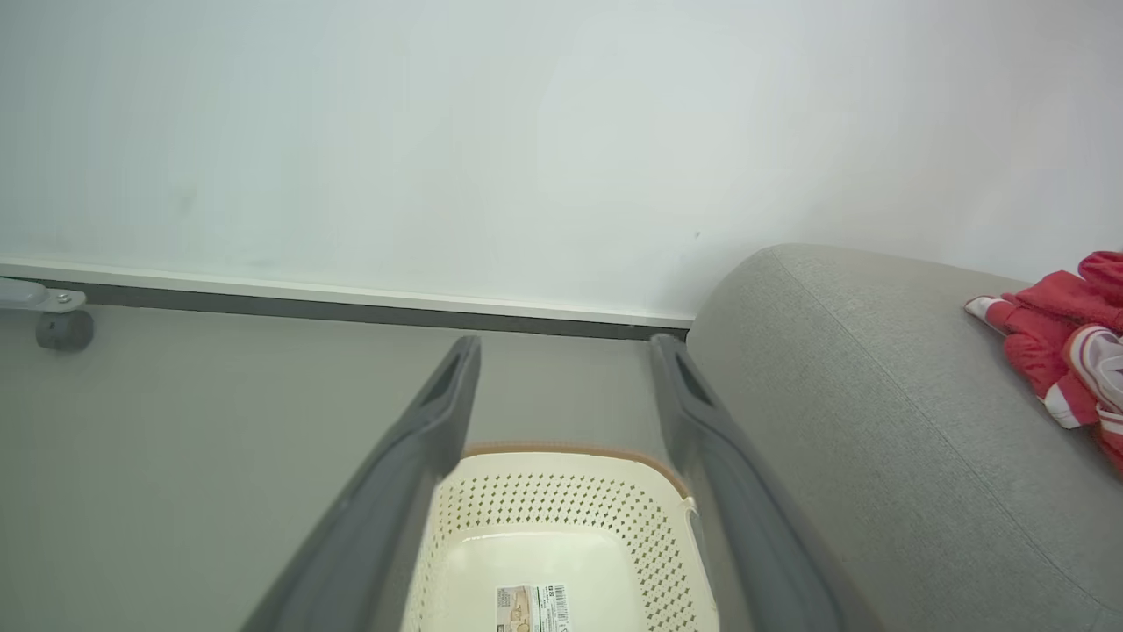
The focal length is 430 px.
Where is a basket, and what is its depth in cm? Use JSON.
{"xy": [559, 551], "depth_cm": 54.4}
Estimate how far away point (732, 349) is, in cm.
61.9
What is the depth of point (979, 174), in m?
0.764
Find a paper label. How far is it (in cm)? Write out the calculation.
Pixel: (532, 606)
Edge pixels: (497, 607), (568, 607)
Apparent size = 568 − 497 = 71 px
Physical size ≈ 8.5 cm
Distance = focal length × physical size ÷ apparent size = 430 × 8.5 ÷ 71 = 51.5 cm
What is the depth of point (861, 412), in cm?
44.4
